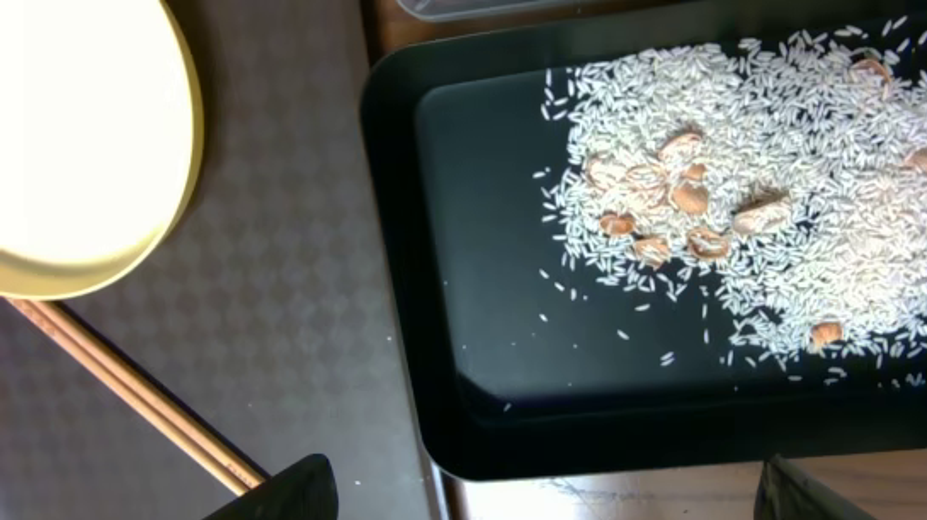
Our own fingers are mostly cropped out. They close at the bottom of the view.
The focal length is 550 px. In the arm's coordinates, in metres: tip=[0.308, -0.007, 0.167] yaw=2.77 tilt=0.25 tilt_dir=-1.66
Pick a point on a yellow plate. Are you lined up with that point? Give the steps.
Yellow plate: pixel (96, 187)
Where the gripper would land: (566, 307)
Gap right in the image ≈ -0.235 m
Gap up in the image ≈ 0.055 m
Image right, in the arm's axes = (cos(yaw), sin(yaw)) = (cos(2.77), sin(2.77)) = (-0.932, 0.363)
Image up, in the arm's axes = (-sin(yaw), cos(yaw)) = (-0.363, -0.932)
Move = gap right × image right + gap up × image up = -0.235 × (-0.932, 0.363) + 0.055 × (-0.363, -0.932) = (0.199, -0.137) m
Target = tip + move = (0.308, -0.007) + (0.199, -0.137) = (0.507, -0.144) m
Distance to move = √(0.199² + (-0.137)²) = 0.242 m
Lined up (within 0.02 m)? 0.242 ≥ 0.02, so no
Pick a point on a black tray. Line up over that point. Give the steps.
Black tray: pixel (606, 413)
Where the gripper would land: (566, 307)
Gap right in the image ≈ 0.021 m
Gap up in the image ≈ -0.055 m
Image right, in the arm's axes = (cos(yaw), sin(yaw)) = (cos(2.77), sin(2.77)) = (-0.932, 0.363)
Image up, in the arm's axes = (-sin(yaw), cos(yaw)) = (-0.363, -0.932)
Move = gap right × image right + gap up × image up = 0.021 × (-0.932, 0.363) + (-0.055) × (-0.363, -0.932) = (0.000, 0.059) m
Target = tip + move = (0.308, -0.007) + (0.000, 0.059) = (0.308, 0.052) m
Distance to move = √(0.000² + 0.059²) = 0.059 m
Lined up before moving (within 0.02 m)? 0.059 ≥ 0.02, so no
